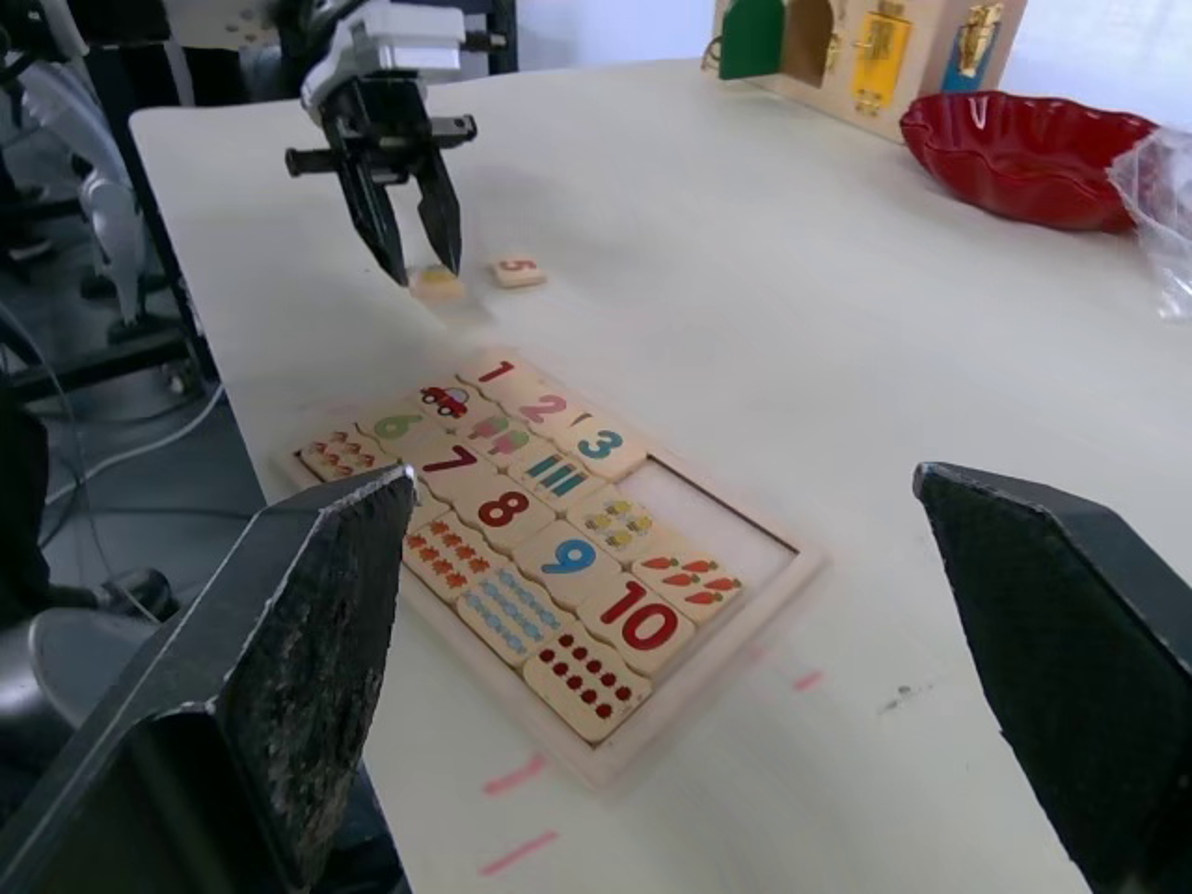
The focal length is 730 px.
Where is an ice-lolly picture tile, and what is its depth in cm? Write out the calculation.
Position in the image: (578, 675)
Edges: (547, 642), (625, 720)
Span in pixels = √((625 − 547)² + (720 − 642)²) = 110 px
Physical span ≈ 3.6 cm
Distance from the camera = focal length × physical span ÷ span in pixels = 730 × 3.6 ÷ 110 = 23.9 cm
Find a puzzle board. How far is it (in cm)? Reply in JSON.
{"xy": [582, 587], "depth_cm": 26.1}
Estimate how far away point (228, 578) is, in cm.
6.6
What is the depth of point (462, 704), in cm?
22.9
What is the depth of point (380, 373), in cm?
36.3
